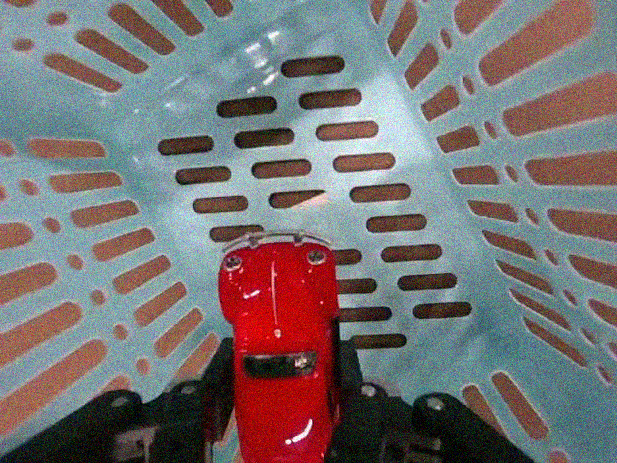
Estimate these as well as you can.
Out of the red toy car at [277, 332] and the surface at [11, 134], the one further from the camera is the surface at [11, 134].
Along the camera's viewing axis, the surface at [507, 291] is 22.3 cm out.
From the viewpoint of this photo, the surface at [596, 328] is 14.6 cm away.
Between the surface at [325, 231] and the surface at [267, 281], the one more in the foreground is the surface at [267, 281].
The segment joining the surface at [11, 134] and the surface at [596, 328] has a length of 26.1 cm.
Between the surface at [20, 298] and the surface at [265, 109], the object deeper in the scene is the surface at [265, 109].
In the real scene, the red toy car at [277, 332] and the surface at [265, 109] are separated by 15.6 cm, point to point.
